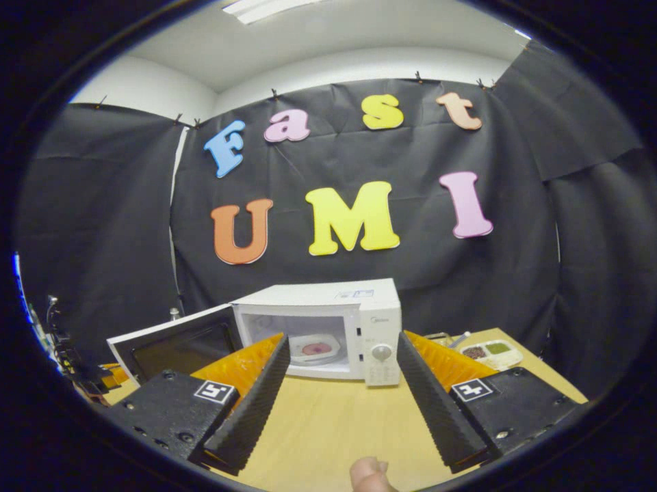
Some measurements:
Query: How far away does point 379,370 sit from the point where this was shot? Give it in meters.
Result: 0.400
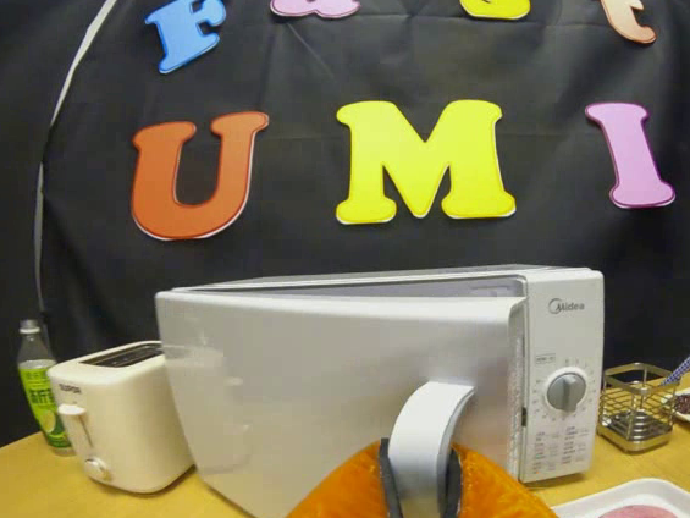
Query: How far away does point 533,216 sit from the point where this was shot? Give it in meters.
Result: 0.644
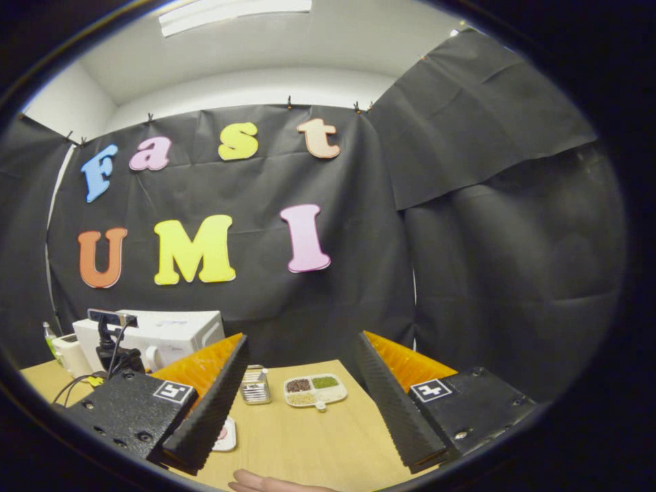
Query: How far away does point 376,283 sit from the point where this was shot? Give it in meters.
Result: 0.855
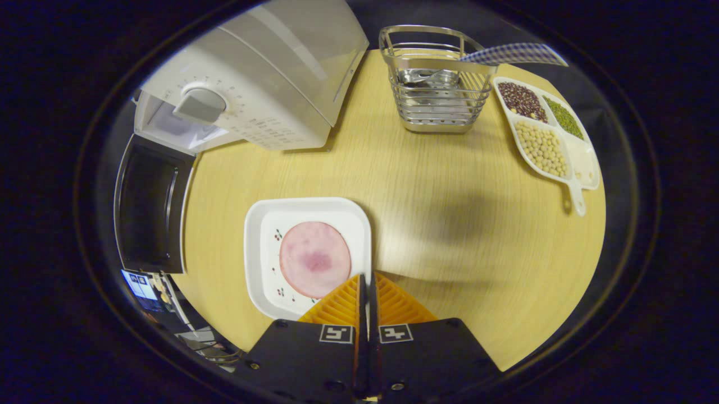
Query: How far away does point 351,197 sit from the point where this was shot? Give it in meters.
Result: 0.171
